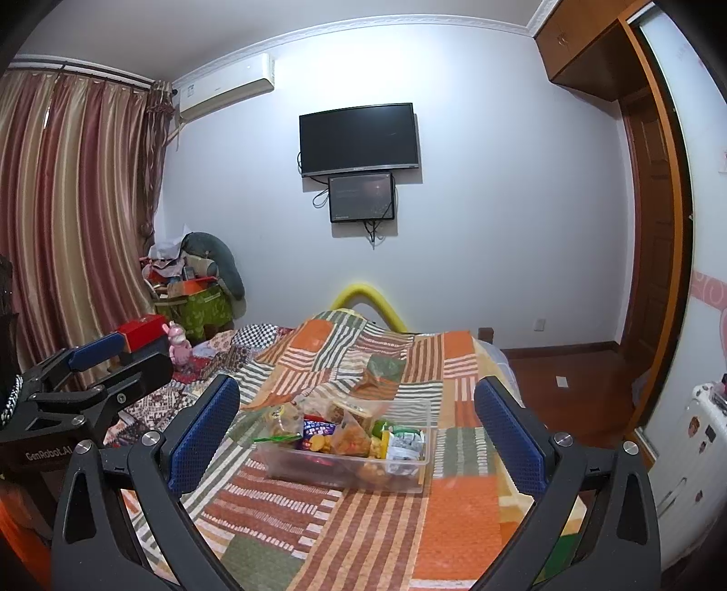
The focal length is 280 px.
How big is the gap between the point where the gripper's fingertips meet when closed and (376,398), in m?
0.610

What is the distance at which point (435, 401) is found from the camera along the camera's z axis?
645 mm

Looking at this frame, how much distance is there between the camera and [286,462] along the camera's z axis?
14.36 inches

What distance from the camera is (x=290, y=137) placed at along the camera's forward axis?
63.93 inches

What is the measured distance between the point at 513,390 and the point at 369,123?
1588 millimetres

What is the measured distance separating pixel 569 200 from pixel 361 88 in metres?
1.568

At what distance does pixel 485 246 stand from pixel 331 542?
172.4 cm

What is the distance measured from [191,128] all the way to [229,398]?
8.363 feet

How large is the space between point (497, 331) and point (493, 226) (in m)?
0.704

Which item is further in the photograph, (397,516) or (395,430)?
(395,430)

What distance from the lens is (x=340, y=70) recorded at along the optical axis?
4.674ft

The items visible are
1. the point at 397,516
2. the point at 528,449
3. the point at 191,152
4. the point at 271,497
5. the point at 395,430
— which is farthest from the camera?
the point at 191,152

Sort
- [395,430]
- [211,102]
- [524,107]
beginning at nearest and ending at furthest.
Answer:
[395,430], [524,107], [211,102]

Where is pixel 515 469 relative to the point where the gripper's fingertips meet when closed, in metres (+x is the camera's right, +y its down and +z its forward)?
(0.055, 0.022, -0.056)

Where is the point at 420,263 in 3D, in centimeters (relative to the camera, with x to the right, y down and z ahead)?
(41.0, -24.3, 171.6)

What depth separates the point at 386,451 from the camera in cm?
35.1

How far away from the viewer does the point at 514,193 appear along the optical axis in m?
1.471

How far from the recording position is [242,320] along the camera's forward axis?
2060 mm

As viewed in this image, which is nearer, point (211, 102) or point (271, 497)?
point (271, 497)

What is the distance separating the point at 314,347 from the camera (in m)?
0.949

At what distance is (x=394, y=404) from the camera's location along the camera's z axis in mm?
472

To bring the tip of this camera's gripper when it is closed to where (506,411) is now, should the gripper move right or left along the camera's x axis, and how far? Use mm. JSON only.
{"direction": "right", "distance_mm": 55}

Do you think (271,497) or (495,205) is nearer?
(271,497)

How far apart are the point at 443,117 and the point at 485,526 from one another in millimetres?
1901

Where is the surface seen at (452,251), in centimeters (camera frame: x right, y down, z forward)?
(60.9, -31.5, 165.8)

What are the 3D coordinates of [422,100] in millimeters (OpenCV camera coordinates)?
(430, -1276, 1408)

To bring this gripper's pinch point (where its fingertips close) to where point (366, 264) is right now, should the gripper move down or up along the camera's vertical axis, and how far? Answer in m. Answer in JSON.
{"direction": "up", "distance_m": 0.275}
